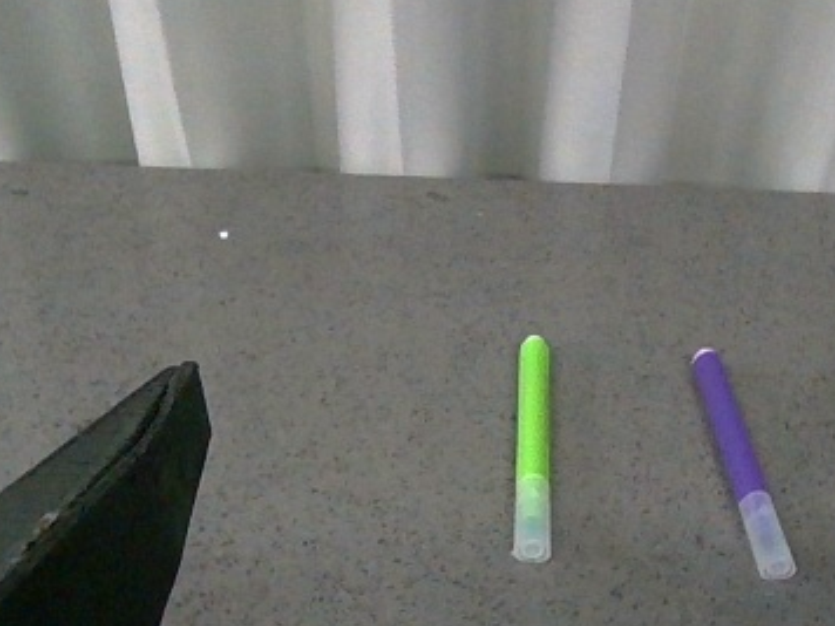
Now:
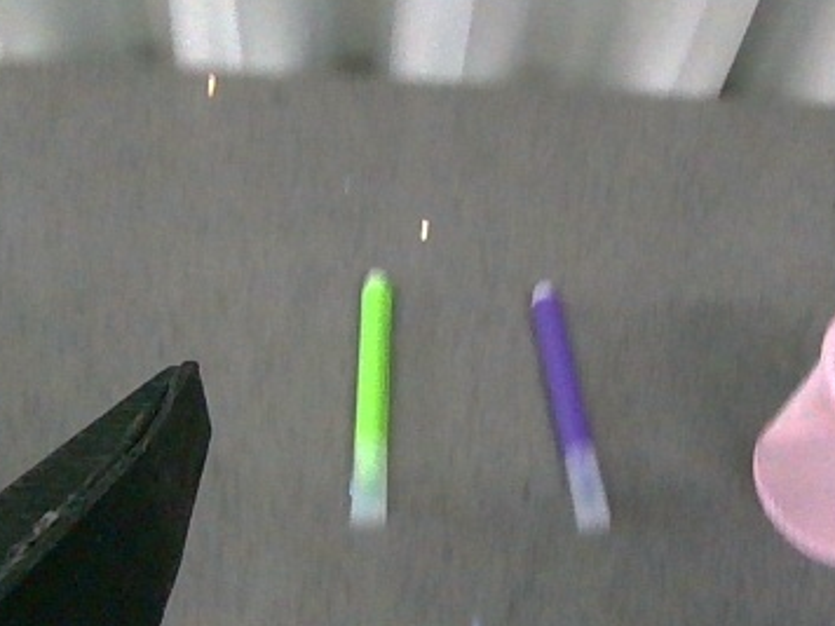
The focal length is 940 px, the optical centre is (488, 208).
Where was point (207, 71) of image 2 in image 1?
[370, 171]
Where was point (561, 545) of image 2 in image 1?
[743, 589]
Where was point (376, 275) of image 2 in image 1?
[533, 340]
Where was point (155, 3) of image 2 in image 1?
[326, 117]
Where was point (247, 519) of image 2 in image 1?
[407, 550]
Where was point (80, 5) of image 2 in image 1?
[260, 124]
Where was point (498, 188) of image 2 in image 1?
[651, 269]
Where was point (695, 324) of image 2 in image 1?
out of view
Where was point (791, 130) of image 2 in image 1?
out of view
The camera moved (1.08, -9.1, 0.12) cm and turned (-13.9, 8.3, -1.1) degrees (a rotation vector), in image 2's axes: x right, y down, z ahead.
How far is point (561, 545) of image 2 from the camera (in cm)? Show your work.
Match in image 1: (743, 589)
Lens distortion: small
With the camera's turn undone = (743, 589) rotated by (13.9, -8.3, 1.1) degrees = (585, 339)
Parallax in y = 339 - 545 = -206 px
Pixels from centre = 339 - 208 = 131 px
Depth = (focal length * move down - pixels from centre * move ahead) / parallax = (940 * (-9.1) - 131 * 0.12) / (-206) = (-8554 - 15.72) / (-206) = -8569.72 / (-206) = 41.6 cm
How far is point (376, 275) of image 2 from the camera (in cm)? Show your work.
Match in image 1: (533, 340)
Lens distortion: small
With the camera's turn undone = (533, 340) rotated by (13.9, -8.3, 1.1) degrees = (396, 110)
Parallax in y = 110 - 275 = -165 px
Pixels from centre = 110 - 208 = -98 px
Depth = (focal length * move down - pixels from centre * move ahead) / parallax = (940 * (-9.1) - (-98) * 0.12) / (-165) = (-8554 - (-11.76)) / (-165) = -8542.24 / (-165) = 51.8 cm
